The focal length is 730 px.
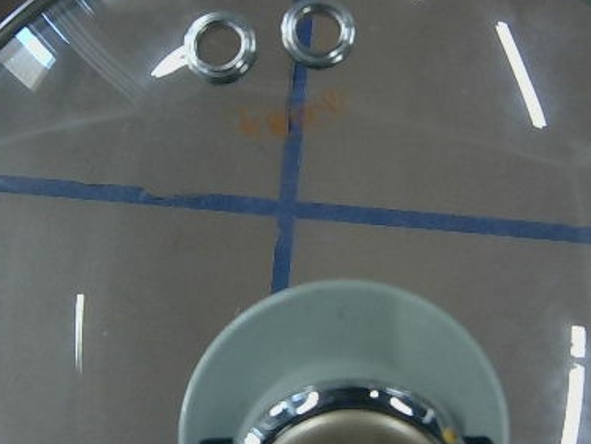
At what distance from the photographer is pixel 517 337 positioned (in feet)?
1.30

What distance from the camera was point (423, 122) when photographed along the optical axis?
37.5 cm

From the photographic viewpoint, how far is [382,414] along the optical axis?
127mm

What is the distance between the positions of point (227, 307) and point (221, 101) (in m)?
0.12

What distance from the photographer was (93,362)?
39.8 centimetres

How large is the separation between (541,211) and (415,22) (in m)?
0.14

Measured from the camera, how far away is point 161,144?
38.2 centimetres

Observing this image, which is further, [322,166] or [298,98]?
[322,166]

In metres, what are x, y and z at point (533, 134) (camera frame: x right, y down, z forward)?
(0.121, -0.045, 0.369)

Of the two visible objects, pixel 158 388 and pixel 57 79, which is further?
pixel 158 388

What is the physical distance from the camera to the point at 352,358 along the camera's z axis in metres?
0.14

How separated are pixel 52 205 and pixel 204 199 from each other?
81 millimetres

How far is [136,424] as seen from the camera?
0.41 meters

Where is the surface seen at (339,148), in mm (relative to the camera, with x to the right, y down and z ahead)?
(24, -40, 392)

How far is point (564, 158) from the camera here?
14.89 inches

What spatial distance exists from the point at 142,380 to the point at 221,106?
158 mm

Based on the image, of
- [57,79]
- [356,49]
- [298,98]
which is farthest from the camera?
[298,98]

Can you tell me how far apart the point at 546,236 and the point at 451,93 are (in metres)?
0.11

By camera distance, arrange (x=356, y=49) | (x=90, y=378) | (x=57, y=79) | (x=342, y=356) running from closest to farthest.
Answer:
(x=342, y=356), (x=57, y=79), (x=356, y=49), (x=90, y=378)

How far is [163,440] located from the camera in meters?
0.41

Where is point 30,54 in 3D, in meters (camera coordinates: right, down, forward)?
(-0.070, -0.045, 0.192)

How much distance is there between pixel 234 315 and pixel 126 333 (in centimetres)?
6.0

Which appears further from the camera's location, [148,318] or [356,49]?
[148,318]
